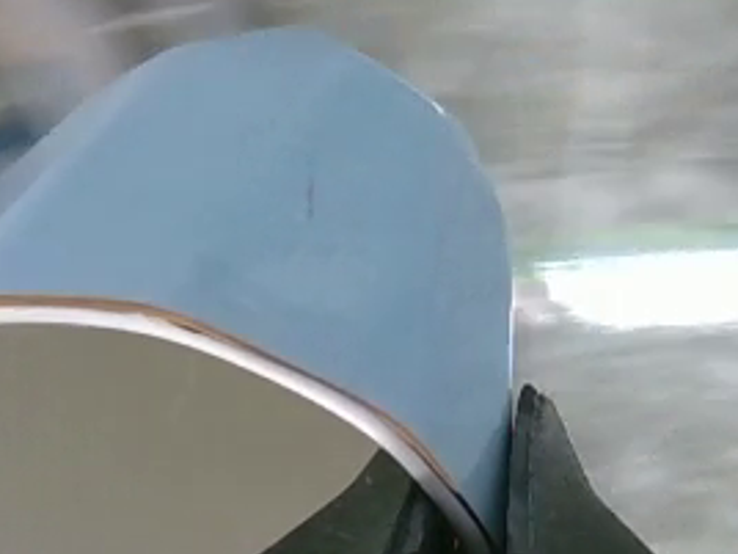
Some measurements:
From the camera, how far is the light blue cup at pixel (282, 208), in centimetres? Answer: 12.4 centimetres.
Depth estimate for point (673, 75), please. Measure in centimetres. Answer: It's roughly 30.9 centimetres from the lens.
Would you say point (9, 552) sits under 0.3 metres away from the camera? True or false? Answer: True.
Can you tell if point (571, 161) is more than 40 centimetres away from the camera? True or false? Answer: False.
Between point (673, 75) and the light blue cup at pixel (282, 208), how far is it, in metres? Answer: Around 0.216 metres, point to point.
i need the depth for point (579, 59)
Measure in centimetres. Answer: Approximately 32.4 centimetres.
